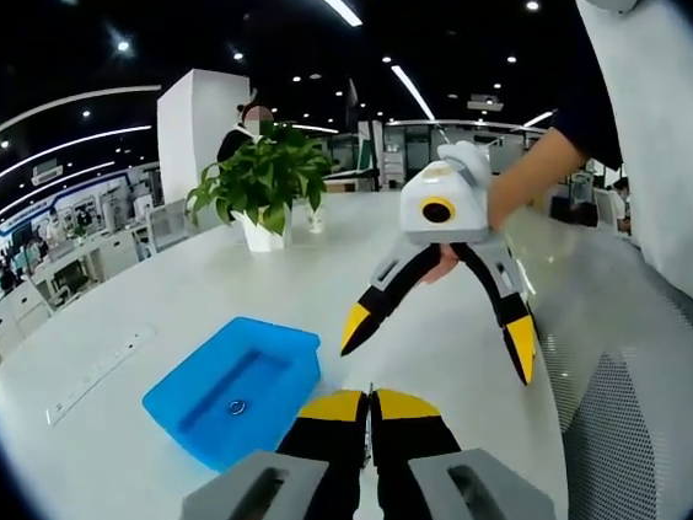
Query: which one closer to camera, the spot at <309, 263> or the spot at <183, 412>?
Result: spot at <183, 412>
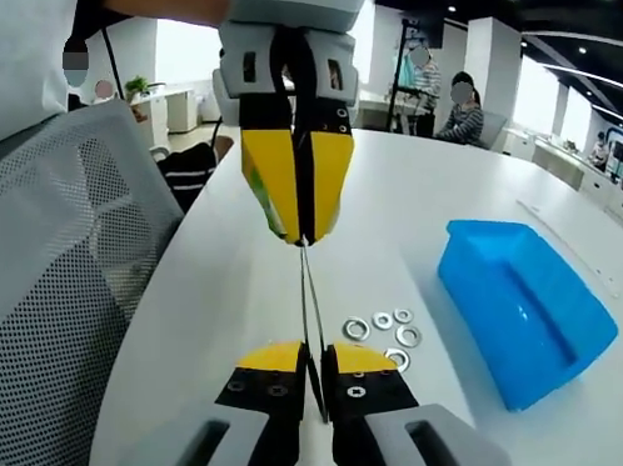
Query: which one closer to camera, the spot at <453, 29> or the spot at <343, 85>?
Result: spot at <343, 85>
